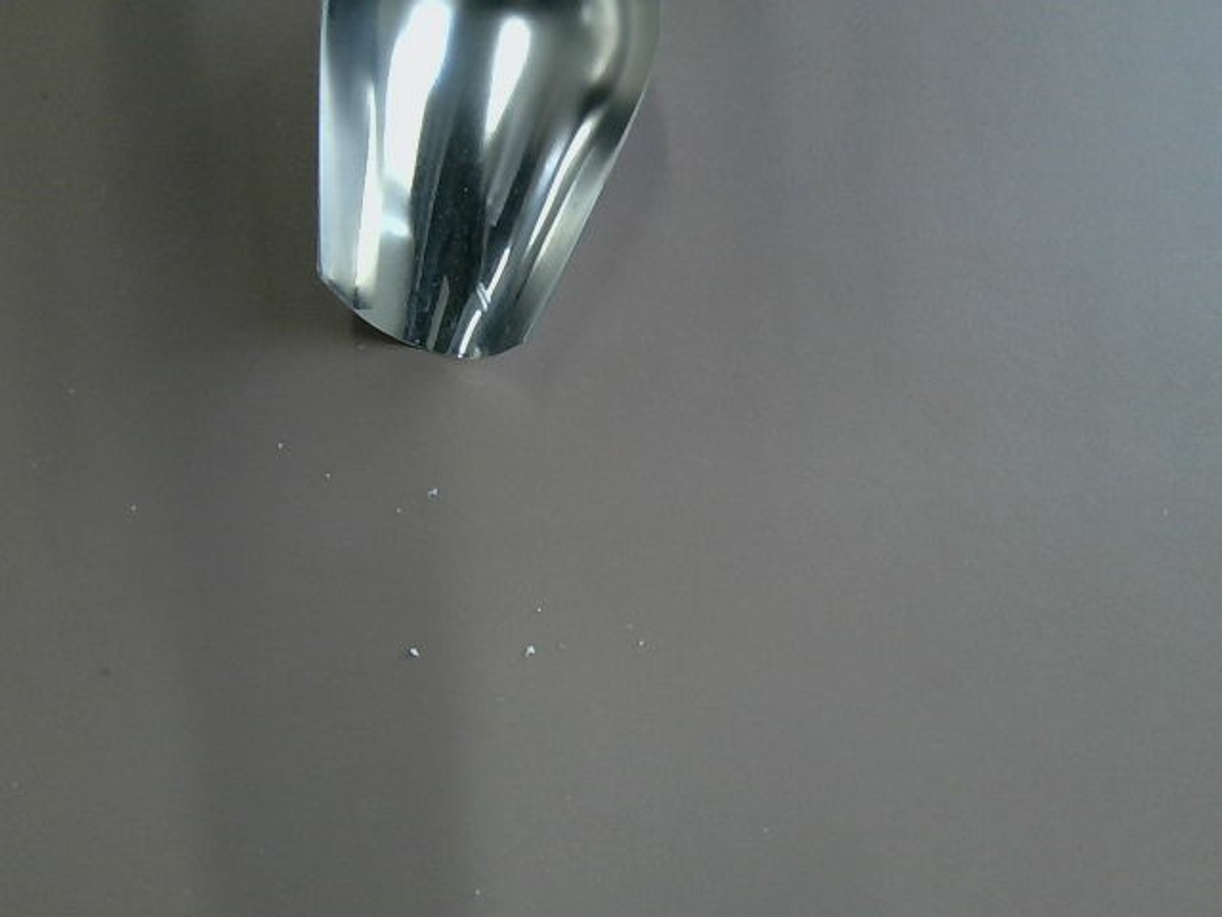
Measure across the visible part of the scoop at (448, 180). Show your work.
Real size ≈ 8.8 cm
Endpoints: (319, 180), (606, 180)
Size in the image = 606 - 319 = 287 px
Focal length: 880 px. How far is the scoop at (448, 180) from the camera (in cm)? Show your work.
Depth = focal length · real size / size in the image = 880 · 8.8 / 287 = 27.0 cm
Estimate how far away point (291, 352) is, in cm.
29.5
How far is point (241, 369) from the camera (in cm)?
29.6
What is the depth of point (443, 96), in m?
0.27
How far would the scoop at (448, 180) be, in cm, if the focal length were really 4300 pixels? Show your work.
Depth = focal length · real size / size in the image = 4300 · 8.8 / 287 = 131.8 cm
